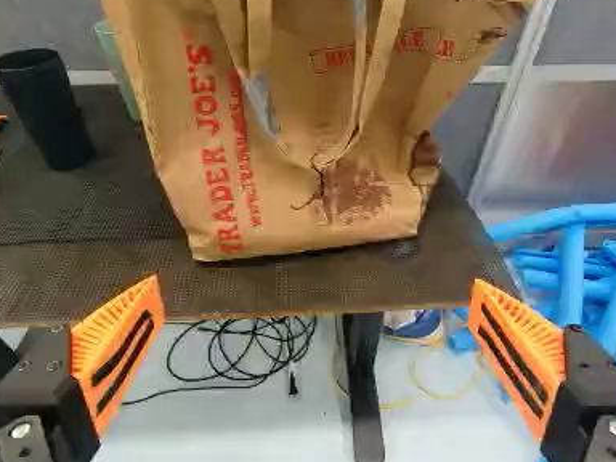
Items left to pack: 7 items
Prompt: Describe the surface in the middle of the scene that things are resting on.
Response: It is a dark tabletop with a textured, mesh-like covering.

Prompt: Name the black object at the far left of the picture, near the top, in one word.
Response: Cup

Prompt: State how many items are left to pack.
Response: 7 items

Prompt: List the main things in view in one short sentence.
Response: There is a brown paper bag, a black cup, a table, a tangled black cable, blue tubes and two orange gripper fingers.

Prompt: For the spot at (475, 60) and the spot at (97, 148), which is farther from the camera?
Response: The spot at (97, 148).

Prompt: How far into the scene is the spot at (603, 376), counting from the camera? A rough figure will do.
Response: 12 cm.

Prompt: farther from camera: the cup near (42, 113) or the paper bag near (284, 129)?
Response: The cup.

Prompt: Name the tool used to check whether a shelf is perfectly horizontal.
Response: A spirit level

